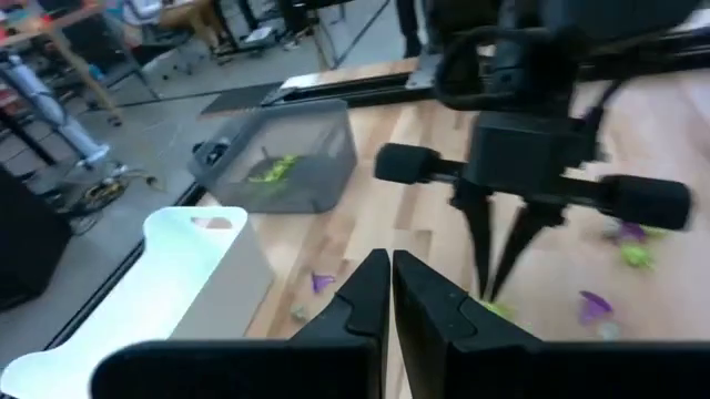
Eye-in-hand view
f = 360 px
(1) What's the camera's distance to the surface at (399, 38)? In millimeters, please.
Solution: I'd estimate 3129 millimeters.
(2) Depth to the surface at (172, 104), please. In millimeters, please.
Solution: About 3700 millimeters.
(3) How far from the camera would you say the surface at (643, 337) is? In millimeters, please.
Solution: Approximately 243 millimeters.
